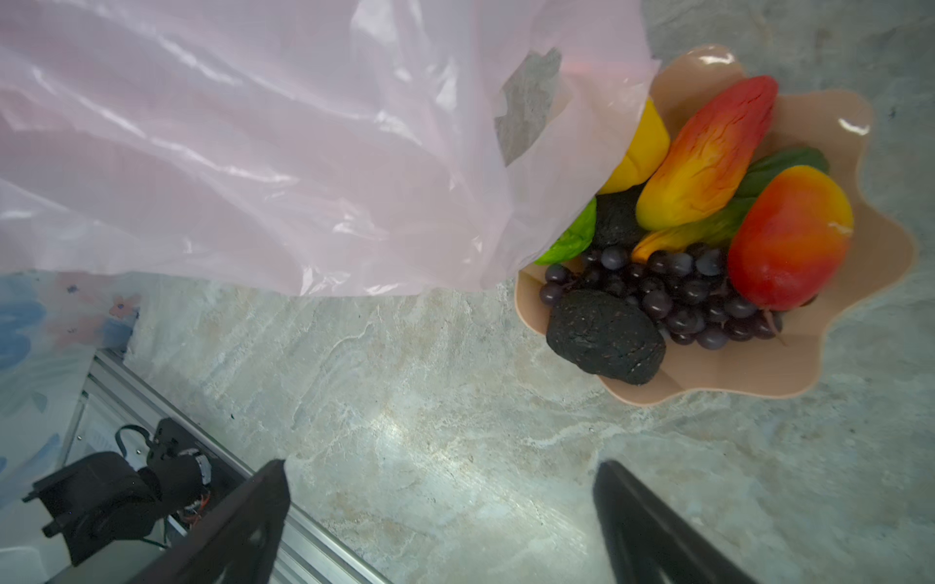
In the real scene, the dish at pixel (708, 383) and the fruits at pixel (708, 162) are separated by 6 in, point to point.
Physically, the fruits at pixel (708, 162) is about 5 in in length.
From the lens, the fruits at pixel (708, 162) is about 9 in away.
